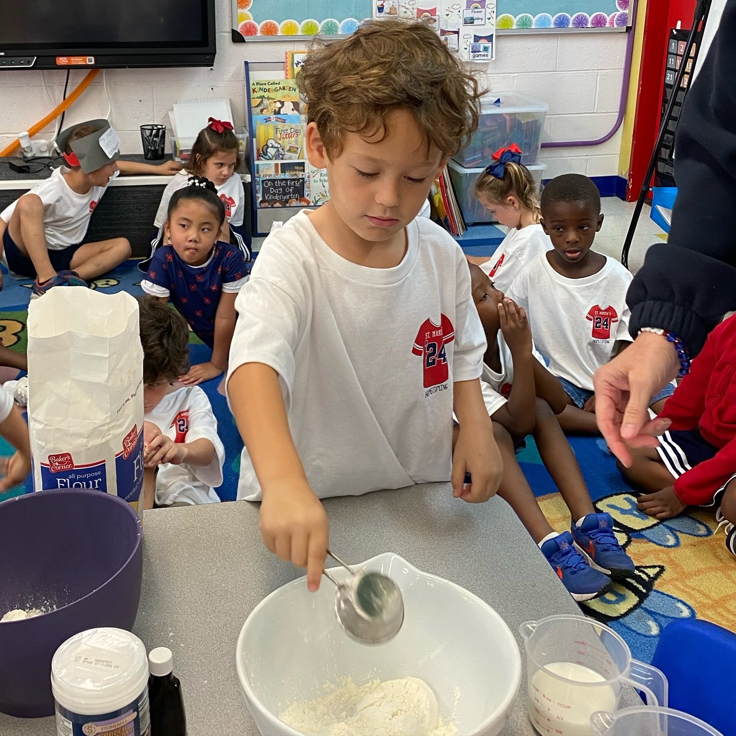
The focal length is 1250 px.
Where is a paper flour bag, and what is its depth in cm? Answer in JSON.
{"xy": [85, 392], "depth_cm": 139.9}
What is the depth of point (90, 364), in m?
1.40
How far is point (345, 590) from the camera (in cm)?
134.1
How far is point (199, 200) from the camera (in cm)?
325.8
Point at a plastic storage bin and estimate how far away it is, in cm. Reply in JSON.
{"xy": [506, 128], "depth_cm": 460.1}
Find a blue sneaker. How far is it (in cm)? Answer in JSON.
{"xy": [574, 568], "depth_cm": 225.6}
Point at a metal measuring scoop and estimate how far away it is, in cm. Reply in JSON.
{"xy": [368, 605], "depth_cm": 132.8}
